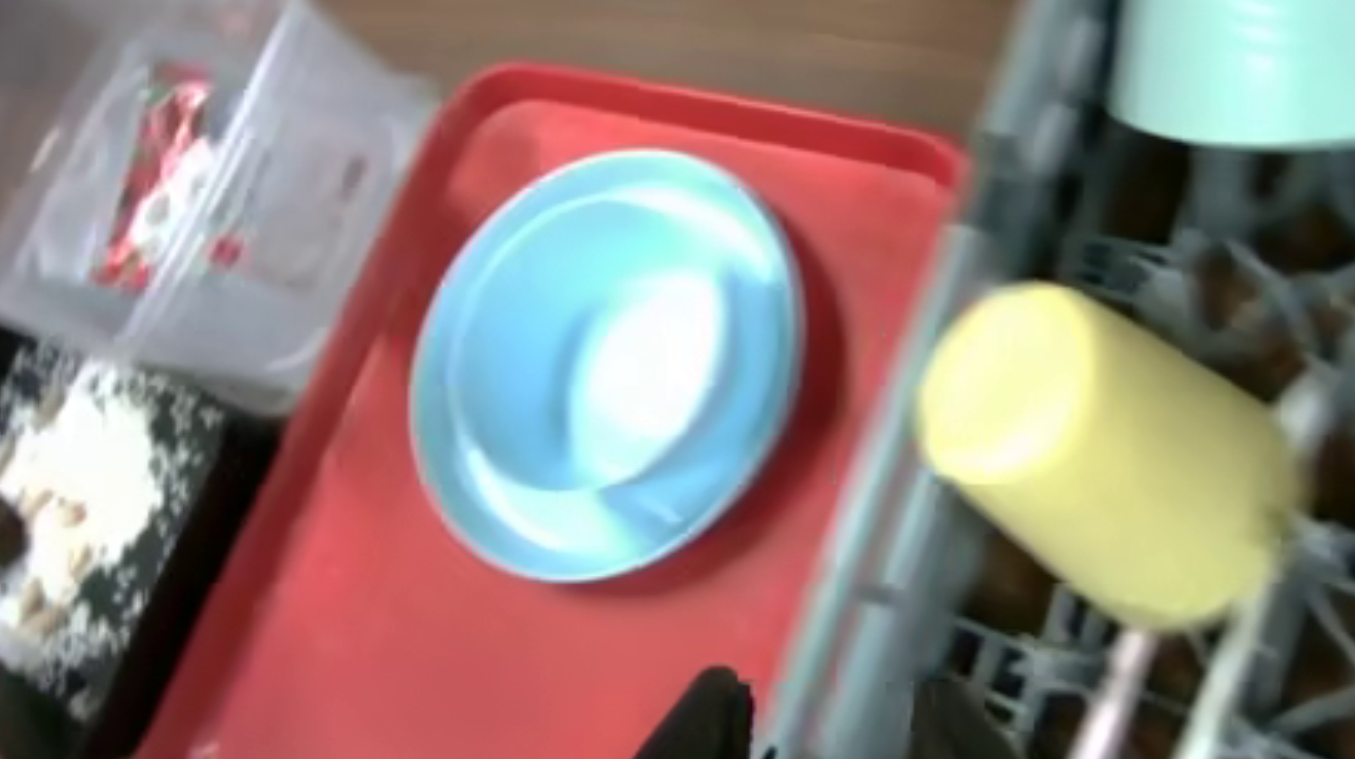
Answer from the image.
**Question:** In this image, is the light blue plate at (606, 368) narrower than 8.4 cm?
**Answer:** no

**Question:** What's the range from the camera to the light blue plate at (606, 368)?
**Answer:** 42.9 cm

